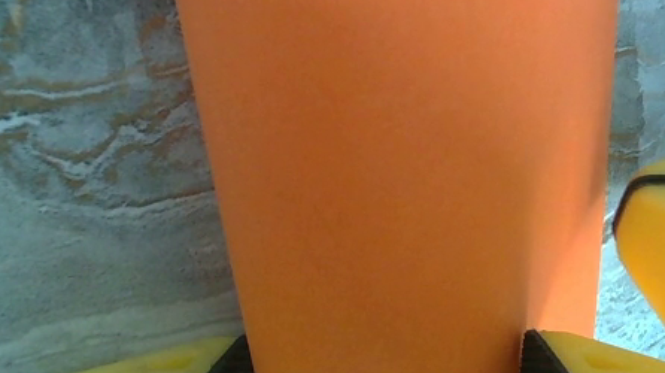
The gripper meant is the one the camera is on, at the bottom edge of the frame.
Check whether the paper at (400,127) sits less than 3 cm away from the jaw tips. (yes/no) No
